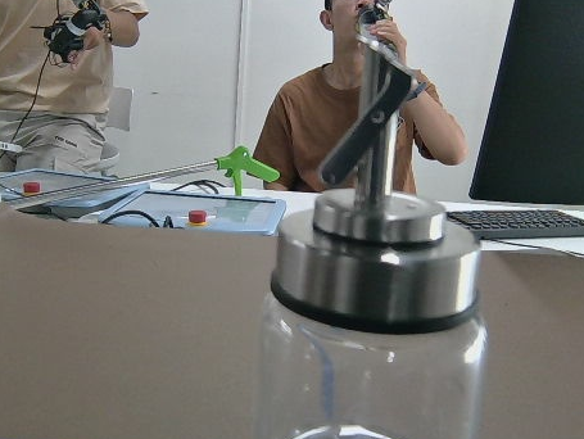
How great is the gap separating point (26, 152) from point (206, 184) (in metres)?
0.620

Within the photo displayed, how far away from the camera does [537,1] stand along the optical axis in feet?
2.325

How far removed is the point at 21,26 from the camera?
165.2cm

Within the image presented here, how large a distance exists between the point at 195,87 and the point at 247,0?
0.419 m

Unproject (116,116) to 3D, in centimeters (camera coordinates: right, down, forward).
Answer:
(-59.1, -34.8, 198.2)

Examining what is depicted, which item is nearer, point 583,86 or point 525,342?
point 525,342

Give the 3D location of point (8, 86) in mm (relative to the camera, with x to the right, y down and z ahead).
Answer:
(-794, -372, 1646)

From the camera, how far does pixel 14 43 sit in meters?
1.656

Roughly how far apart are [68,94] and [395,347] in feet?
5.656

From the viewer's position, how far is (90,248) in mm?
613

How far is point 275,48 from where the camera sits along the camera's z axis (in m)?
2.479

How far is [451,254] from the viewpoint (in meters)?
0.134

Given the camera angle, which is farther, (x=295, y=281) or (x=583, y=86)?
(x=583, y=86)

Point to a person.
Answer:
(351,116)

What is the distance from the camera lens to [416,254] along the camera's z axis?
132 millimetres

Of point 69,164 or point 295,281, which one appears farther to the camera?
point 69,164

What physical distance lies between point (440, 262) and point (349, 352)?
28 millimetres

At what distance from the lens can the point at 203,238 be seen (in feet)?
2.211
